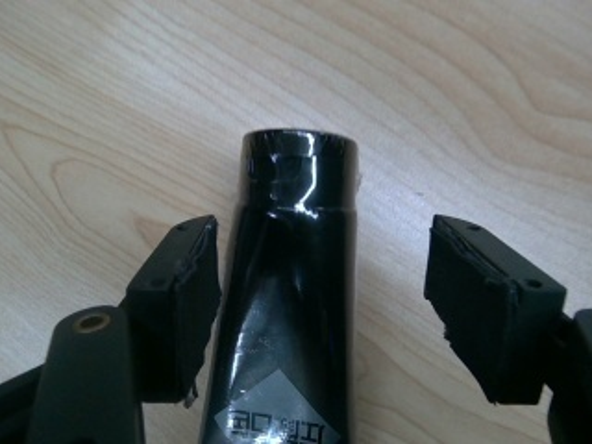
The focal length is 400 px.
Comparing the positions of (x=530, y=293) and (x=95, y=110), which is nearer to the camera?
(x=530, y=293)

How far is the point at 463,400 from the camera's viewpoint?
0.144m

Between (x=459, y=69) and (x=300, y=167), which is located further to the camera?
(x=459, y=69)

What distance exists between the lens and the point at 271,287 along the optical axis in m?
0.115

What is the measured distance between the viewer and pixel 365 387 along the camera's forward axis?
0.145 meters

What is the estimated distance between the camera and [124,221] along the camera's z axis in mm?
154

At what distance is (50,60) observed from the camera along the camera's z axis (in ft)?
0.540

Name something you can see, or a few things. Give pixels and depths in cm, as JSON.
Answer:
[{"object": "tube", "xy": [289, 306], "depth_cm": 11.4}]

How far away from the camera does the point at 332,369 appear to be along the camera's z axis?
0.115 m

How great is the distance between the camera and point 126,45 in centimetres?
16.4

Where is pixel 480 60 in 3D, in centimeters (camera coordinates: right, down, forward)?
(7.3, -6.4, 15.9)

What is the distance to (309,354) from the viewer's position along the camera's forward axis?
0.114 m

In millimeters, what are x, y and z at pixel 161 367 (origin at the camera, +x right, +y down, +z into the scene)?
(-24, 26, 71)

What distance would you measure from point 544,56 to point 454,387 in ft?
0.433

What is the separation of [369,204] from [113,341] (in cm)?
11.0

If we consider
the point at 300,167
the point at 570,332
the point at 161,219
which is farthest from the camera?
the point at 161,219

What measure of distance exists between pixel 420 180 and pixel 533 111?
52 millimetres

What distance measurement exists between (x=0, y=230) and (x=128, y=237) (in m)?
0.052
